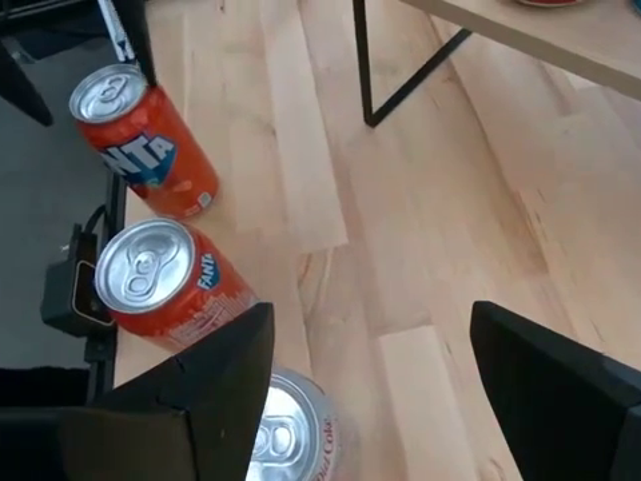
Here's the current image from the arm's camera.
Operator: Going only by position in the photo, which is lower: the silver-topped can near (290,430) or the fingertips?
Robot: The silver-topped can near (290,430) is lower in the photo.
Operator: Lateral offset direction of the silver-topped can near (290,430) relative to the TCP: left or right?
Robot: Left, I think.
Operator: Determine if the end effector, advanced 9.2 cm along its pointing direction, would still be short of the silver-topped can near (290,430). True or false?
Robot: false
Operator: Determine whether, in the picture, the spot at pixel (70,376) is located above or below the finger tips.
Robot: The spot at pixel (70,376) appears below the finger tips in the picture.
